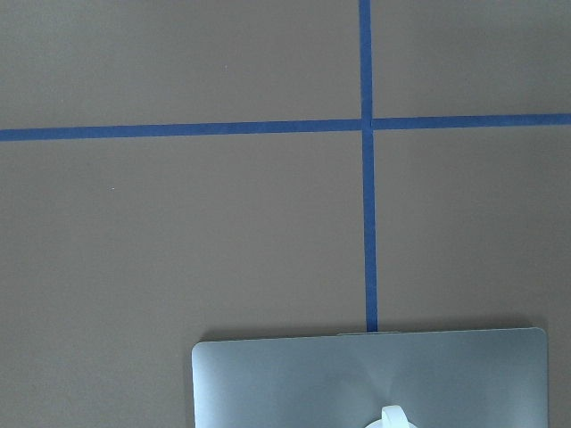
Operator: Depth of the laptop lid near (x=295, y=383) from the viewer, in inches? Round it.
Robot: Maybe 14 in.
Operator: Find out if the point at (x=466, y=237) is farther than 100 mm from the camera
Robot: yes
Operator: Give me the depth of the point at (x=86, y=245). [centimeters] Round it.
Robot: Its depth is about 36 cm.
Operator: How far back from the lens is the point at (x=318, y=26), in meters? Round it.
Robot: 0.35 m or so.
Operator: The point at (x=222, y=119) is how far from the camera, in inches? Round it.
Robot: 14 in from the camera.
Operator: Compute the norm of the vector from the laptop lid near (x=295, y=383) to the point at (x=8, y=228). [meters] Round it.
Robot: That's roughly 0.28 m.
